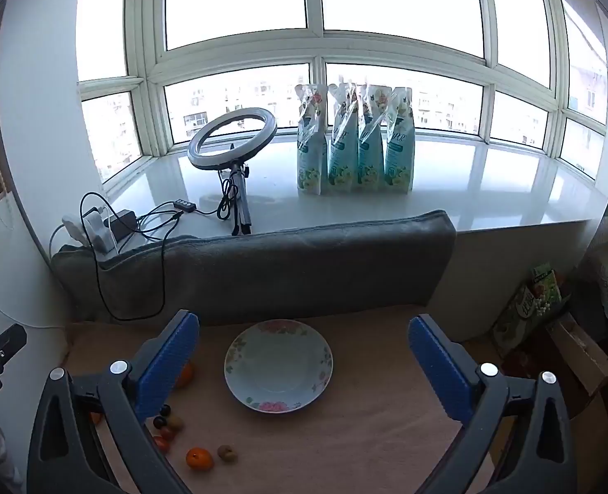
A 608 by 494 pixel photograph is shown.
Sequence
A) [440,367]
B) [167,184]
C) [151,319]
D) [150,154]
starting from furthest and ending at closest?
[150,154], [167,184], [151,319], [440,367]

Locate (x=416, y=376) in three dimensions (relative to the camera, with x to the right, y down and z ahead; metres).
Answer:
(0.194, 0.224, 0.365)

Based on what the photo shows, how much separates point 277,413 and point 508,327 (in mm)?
694

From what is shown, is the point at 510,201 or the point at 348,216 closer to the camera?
the point at 348,216

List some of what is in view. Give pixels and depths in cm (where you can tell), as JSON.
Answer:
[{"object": "ring light", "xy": [232, 142]}, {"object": "grey rolled cushion", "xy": [259, 266], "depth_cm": 37.8}, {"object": "tangerine", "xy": [199, 457]}, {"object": "white floral plate", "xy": [278, 364], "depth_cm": 40.4}]

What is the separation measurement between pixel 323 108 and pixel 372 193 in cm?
20.6

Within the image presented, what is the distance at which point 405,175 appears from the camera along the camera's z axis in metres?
0.49

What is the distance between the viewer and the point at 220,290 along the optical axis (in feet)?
1.28

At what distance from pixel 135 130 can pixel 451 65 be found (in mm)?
1411

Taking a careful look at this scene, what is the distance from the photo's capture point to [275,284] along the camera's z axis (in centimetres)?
40.5

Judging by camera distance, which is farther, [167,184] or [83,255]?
[167,184]

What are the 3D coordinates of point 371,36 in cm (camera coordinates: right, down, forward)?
(27.8, -85.0, 74.1)

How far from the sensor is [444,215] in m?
0.40

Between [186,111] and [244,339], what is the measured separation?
99.0cm

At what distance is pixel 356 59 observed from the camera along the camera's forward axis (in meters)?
0.80

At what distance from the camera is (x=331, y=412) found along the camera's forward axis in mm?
333

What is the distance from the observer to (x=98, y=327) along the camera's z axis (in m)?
0.43

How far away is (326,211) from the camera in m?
0.46
